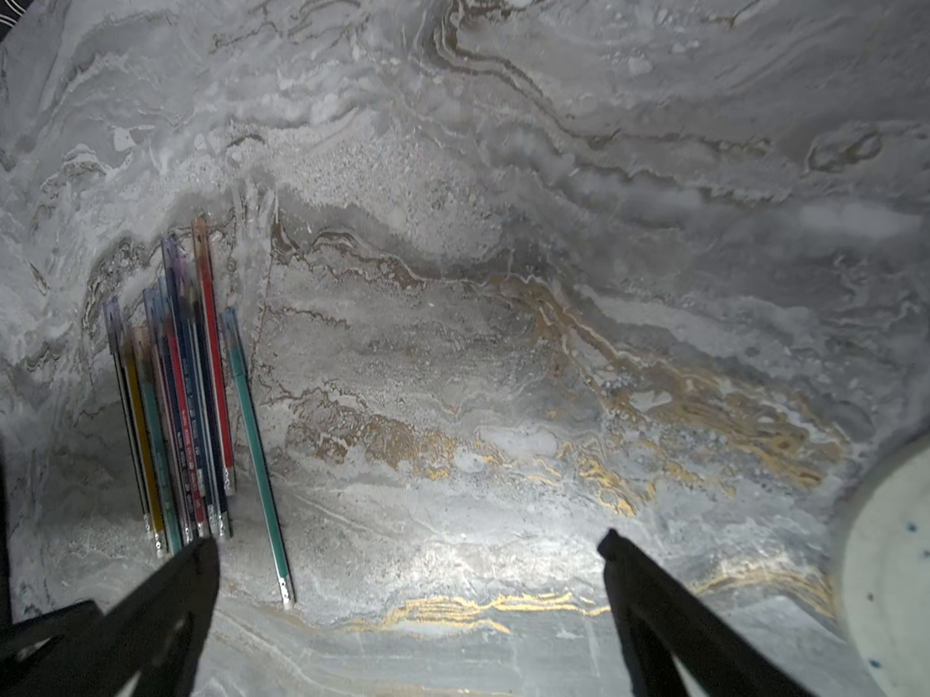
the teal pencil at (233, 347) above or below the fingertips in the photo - above
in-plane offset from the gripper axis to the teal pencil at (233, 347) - left by 13.6 centimeters and down by 4.4 centimeters
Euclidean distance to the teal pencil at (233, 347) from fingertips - 23.9 centimeters
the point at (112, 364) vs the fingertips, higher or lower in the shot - higher
